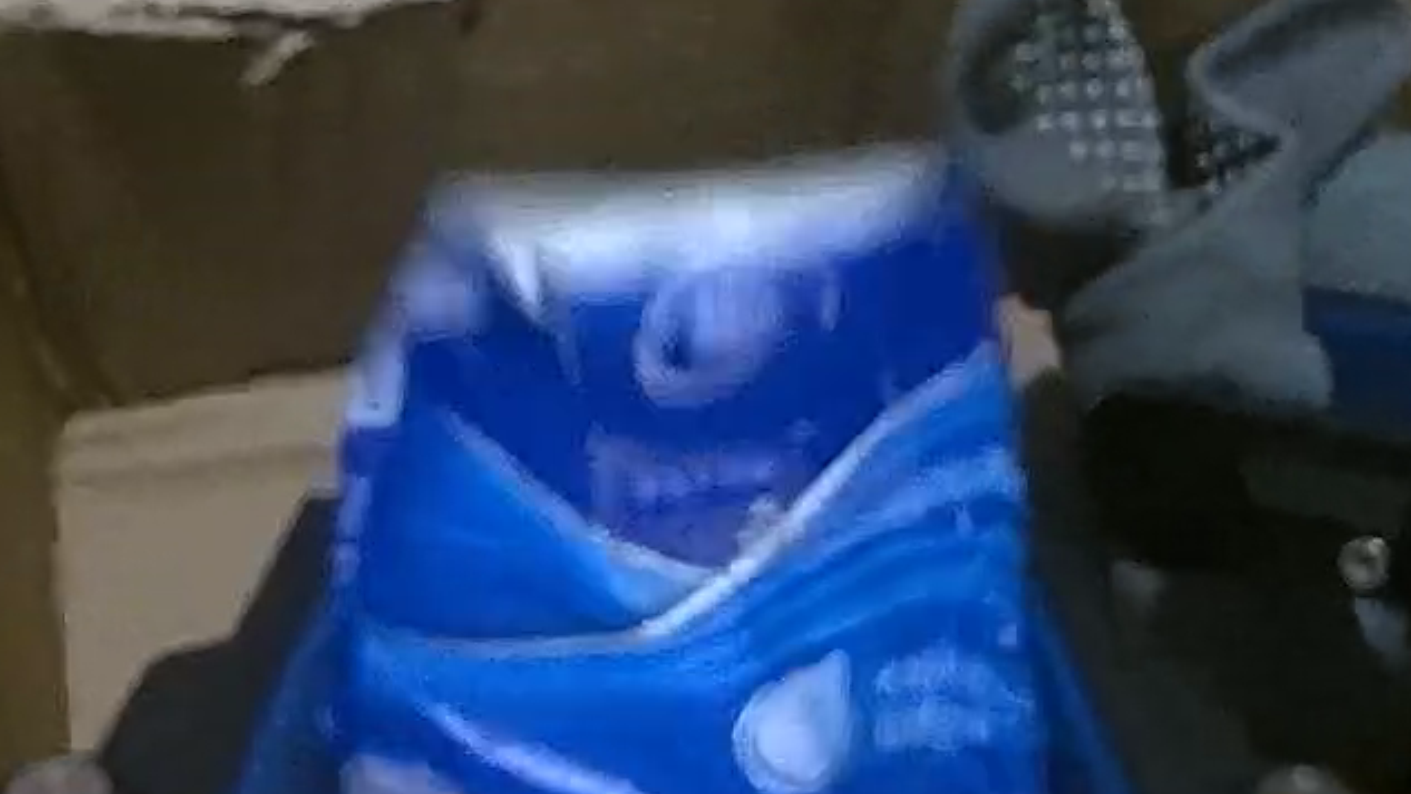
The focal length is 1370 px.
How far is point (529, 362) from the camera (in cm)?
11.4
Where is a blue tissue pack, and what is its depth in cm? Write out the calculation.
Position in the image: (683, 473)
Edges: (336, 578), (1024, 530)
Size in the image = sqrt((1024 - 336)**2 + (578 - 530)**2) = 690 px
Physical size ~ 5.3 cm
Distance = focal length * physical size / size in the image = 1370 * 5.3 / 690 = 10.5 cm
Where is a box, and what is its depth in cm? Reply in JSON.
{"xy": [125, 253], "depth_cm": 14.8}
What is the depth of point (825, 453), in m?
0.108
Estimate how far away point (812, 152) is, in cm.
16.8
